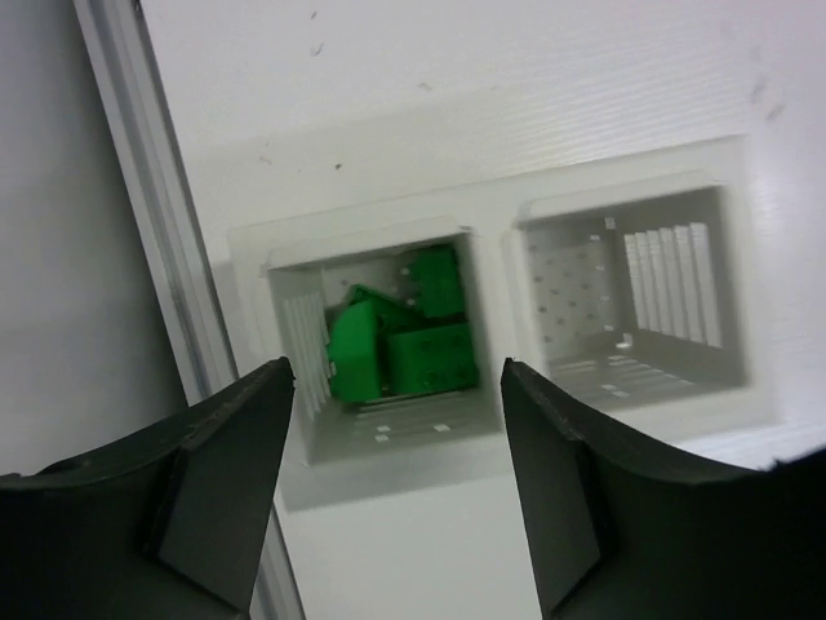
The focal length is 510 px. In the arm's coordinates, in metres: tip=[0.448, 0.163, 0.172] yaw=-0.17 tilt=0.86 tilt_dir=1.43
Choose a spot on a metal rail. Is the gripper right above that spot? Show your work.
Metal rail: pixel (156, 194)
Where the gripper would land: (412, 345)
Error right in the picture ~ -0.173 m
Error up in the picture ~ 0.096 m
Picture right, in the arm's axes = (cos(yaw), sin(yaw)) = (cos(-0.17), sin(-0.17)) = (0.986, -0.169)
Picture up, in the arm's axes = (-sin(yaw), cos(yaw)) = (0.169, 0.986)
Move = error right * picture right + error up * picture up = -0.173 * (0.986, -0.169) + 0.096 * (0.169, 0.986) = (-0.154, 0.124) m
New position = tip + move = (0.448, 0.163) + (-0.154, 0.124) = (0.294, 0.287) m
Distance to move = sqrt((-0.154)**2 + 0.124**2) = 0.198 m
Lined up (within 0.02 m)? 0.198 >= 0.02, so no
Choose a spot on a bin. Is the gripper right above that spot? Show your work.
Bin: pixel (497, 246)
Where the gripper would land: (412, 345)
Error right in the picture ~ 0.034 m
Error up in the picture ~ 0.041 m
Picture right, in the arm's axes = (cos(yaw), sin(yaw)) = (cos(-0.17), sin(-0.17)) = (0.986, -0.169)
Picture up, in the arm's axes = (-sin(yaw), cos(yaw)) = (0.169, 0.986)
Move = error right * picture right + error up * picture up = 0.034 * (0.986, -0.169) + 0.041 * (0.169, 0.986) = (0.040, 0.035) m
New position = tip + move = (0.448, 0.163) + (0.040, 0.035) = (0.488, 0.198) m
Distance to move = sqrt(0.040**2 + 0.035**2) = 0.053 m
Lined up (within 0.02 m)? 0.053 >= 0.02, so no
